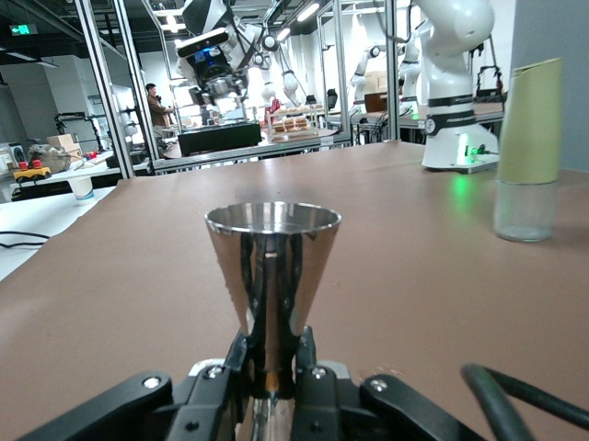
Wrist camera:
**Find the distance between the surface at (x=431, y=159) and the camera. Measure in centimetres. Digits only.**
97.5

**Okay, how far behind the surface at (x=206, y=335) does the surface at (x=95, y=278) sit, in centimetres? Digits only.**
17.5

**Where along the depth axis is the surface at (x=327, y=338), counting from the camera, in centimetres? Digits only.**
35.3

